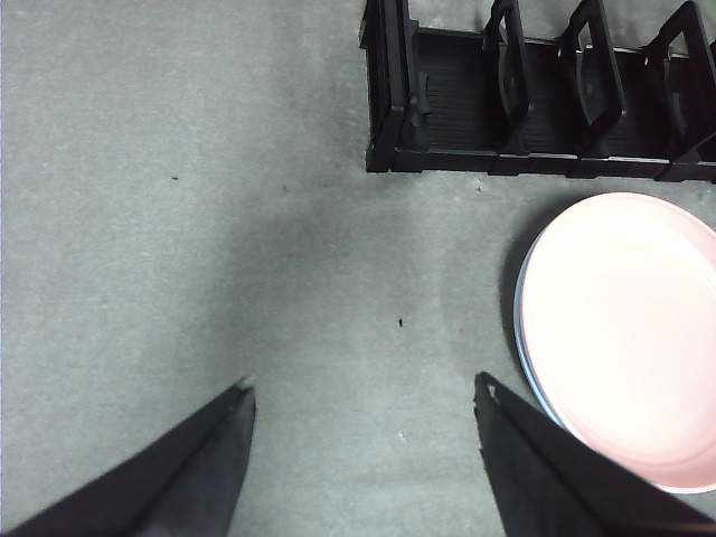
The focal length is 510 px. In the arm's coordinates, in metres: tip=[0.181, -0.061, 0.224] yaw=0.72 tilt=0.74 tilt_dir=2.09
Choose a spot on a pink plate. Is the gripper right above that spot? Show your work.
Pink plate: pixel (625, 337)
Going straight down, the gripper lands at: (309, 434)
Error right in the picture ≈ 0.224 m
Error up in the picture ≈ 0.069 m
Picture right, in the arm's axes = (cos(yaw), sin(yaw)) = (cos(0.72), sin(0.72)) = (0.752, 0.659)
Picture up, in the arm's axes = (-sin(yaw), cos(yaw)) = (-0.659, 0.752)
Move = error right × picture right + error up × picture up = 0.224 × (0.752, 0.659) + 0.069 × (-0.659, 0.752) = (0.123, 0.200) m
Goal = tip + move = (0.181, -0.061) + (0.123, 0.200) = (0.304, 0.139) m
Length of the move = √(0.123² + 0.200²) = 0.235 m
Lined up (within 0.02 m)? 0.235 ≥ 0.02, so no
